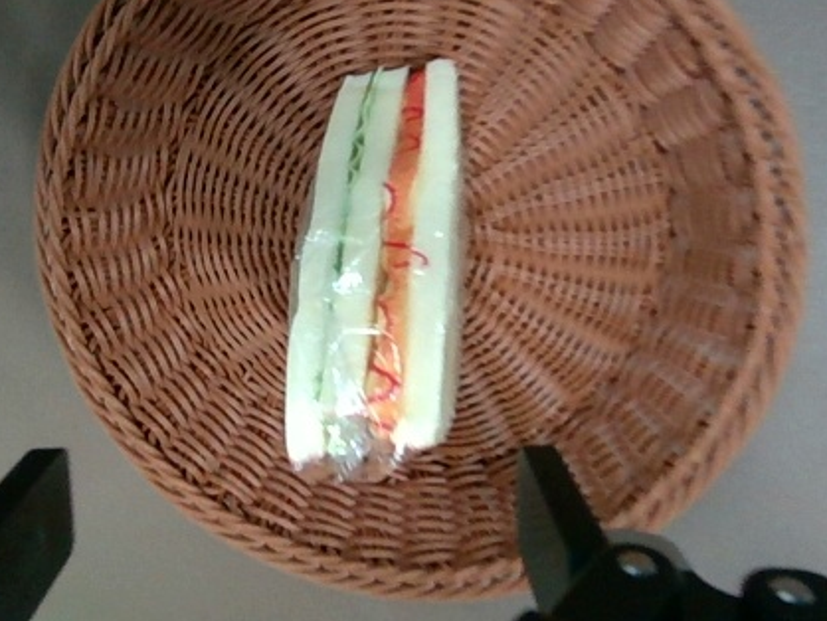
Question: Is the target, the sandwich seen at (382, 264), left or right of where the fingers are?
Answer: Right

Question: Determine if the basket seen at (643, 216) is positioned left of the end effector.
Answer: No

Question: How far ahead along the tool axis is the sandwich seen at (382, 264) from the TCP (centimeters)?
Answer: 9.0 centimeters

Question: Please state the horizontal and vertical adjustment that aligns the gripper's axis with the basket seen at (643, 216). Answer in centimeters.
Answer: Right by 11.6 centimeters and up by 2.2 centimeters

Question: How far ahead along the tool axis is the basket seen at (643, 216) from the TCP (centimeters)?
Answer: 15.4 centimeters

